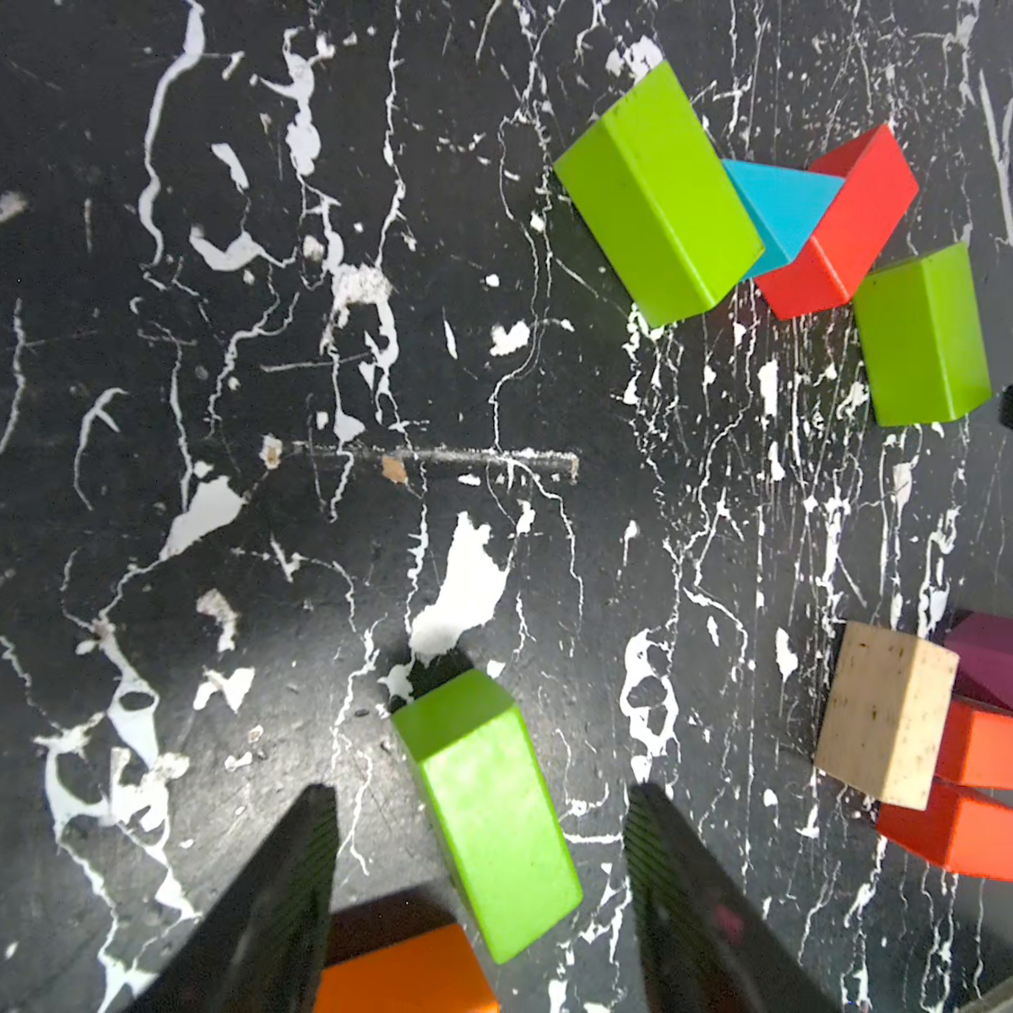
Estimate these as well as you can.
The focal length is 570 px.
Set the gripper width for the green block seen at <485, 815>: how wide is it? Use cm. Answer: Maybe 3.0 cm.
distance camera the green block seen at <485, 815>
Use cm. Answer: 14.3 cm.
